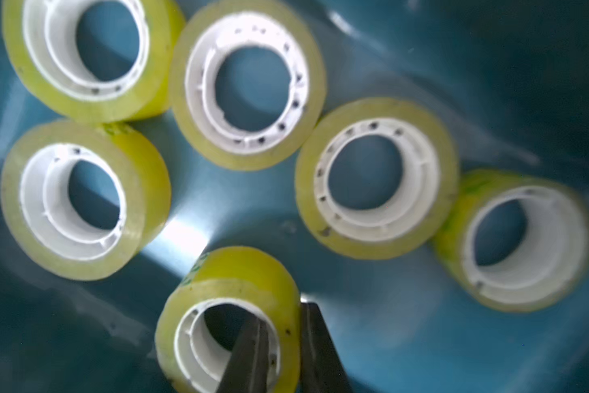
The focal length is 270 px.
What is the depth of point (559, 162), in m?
0.092
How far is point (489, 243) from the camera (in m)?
0.100
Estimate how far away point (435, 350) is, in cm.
10.9
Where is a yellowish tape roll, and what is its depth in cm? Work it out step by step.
Position in the image: (379, 233)
Edges: (295, 178), (457, 178)
Size in the image = 457 - 295 = 162 px
True size ≈ 4.7 cm
Distance = focal length × true size / size in the image = 270 × 4.7 / 162 = 7.8 cm
